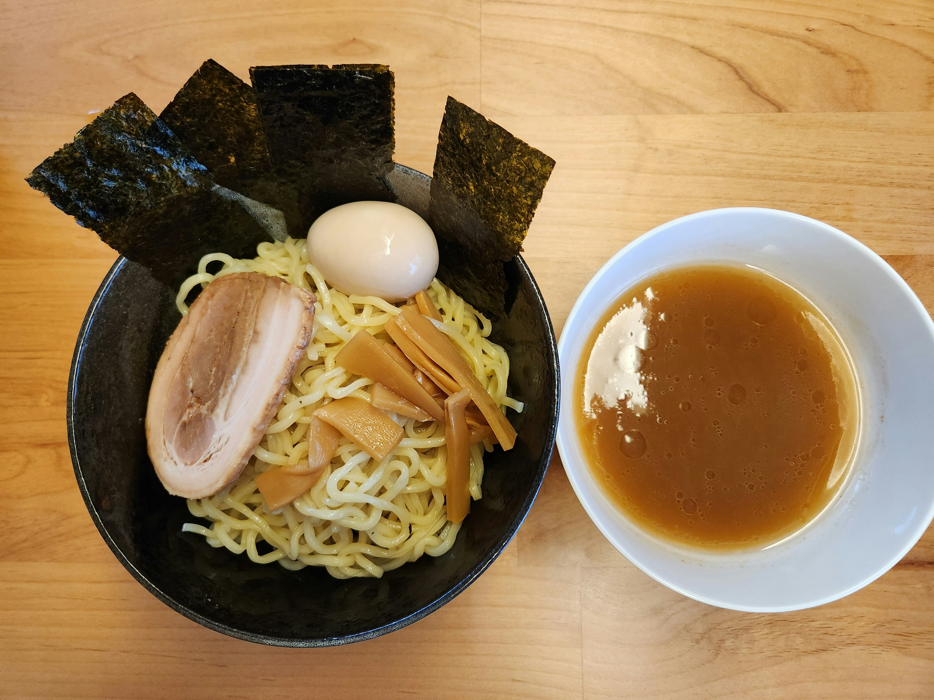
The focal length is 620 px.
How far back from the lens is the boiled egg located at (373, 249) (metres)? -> It's roughly 0.265 metres from the lens.
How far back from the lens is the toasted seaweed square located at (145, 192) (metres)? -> It's roughly 0.258 metres from the lens.
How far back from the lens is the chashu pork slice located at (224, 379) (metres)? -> It's roughly 0.270 metres from the lens.
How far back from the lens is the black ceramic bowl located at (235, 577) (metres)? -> It's roughly 0.267 metres from the lens.
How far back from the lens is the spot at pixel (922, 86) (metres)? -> It's roughly 0.332 metres from the lens.
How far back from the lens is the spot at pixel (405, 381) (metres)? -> It's roughly 0.258 metres from the lens.
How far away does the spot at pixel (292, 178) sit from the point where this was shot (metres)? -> 0.274 metres from the camera.
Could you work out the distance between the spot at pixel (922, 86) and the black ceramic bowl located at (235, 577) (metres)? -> Around 0.422 metres, point to point.
